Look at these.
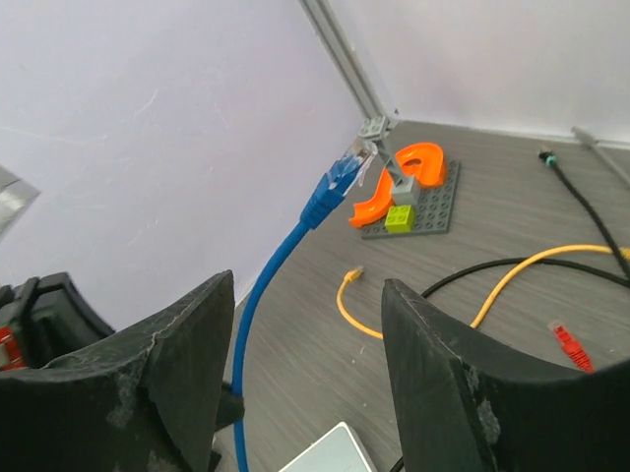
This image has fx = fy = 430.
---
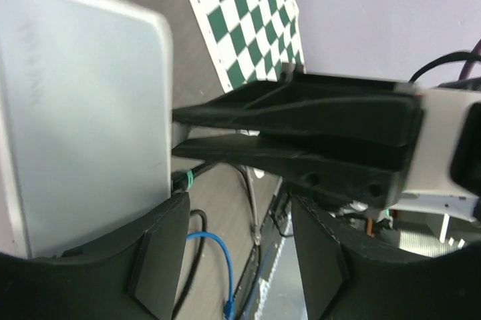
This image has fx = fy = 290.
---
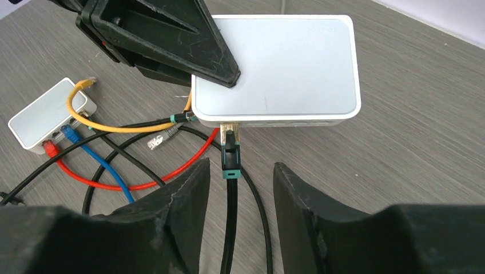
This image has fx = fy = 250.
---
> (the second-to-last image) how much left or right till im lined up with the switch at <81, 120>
left by 43 mm
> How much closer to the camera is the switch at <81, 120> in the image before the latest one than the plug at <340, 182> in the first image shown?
95 mm
